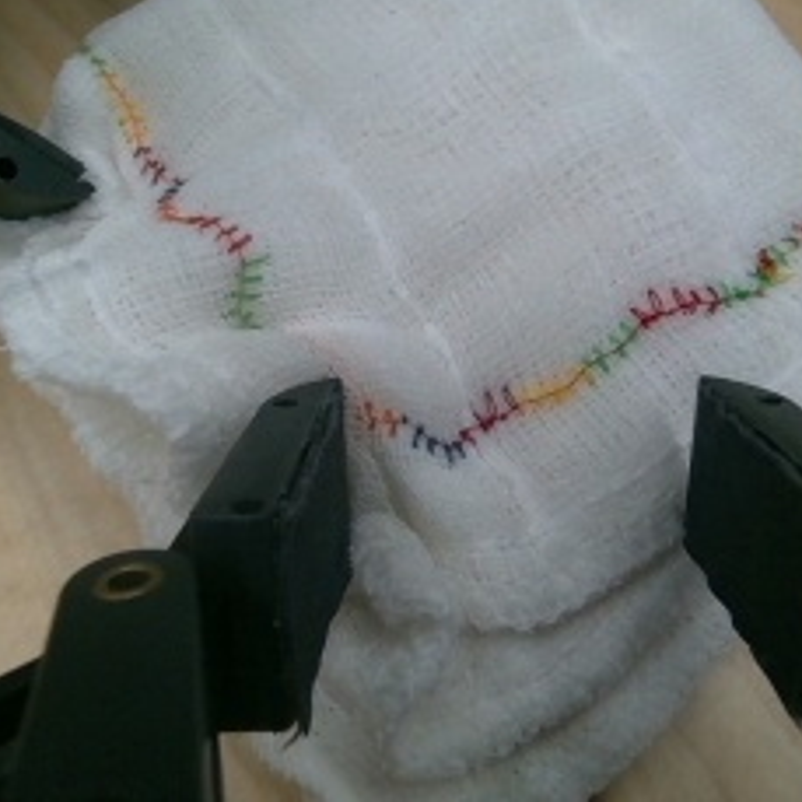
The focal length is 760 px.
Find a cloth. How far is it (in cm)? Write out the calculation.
Position in the image: (495, 187)
Edges: (135, 8), (678, 544)
Apparent size = sqrt((678 - 135)**2 + (544 - 8)**2) = 763 px
Real size ~ 10.8 cm
Distance from the camera = focal length * real size / apparent size = 760 * 10.8 / 763 = 10.8 cm
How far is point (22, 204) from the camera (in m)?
0.098
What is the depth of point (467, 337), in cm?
10.0
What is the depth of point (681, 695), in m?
0.098
